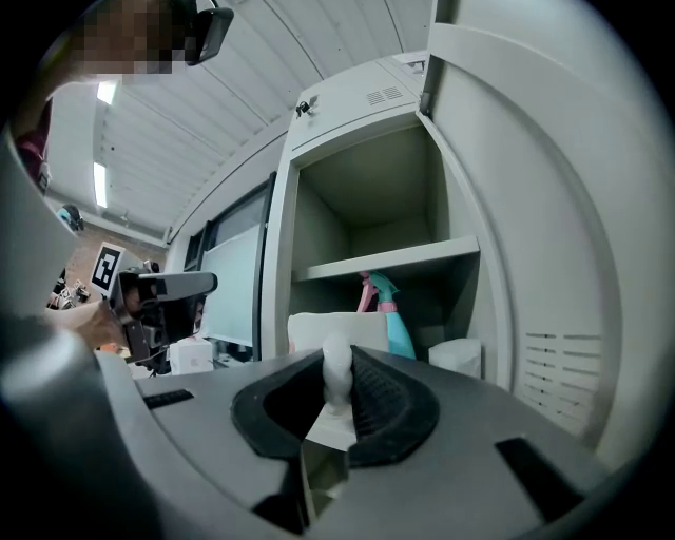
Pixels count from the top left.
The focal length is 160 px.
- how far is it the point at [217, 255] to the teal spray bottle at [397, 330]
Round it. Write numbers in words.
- two hundred fifty-four centimetres
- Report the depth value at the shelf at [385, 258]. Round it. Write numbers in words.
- twenty-one centimetres
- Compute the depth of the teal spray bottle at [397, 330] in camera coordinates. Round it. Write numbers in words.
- twenty-one centimetres
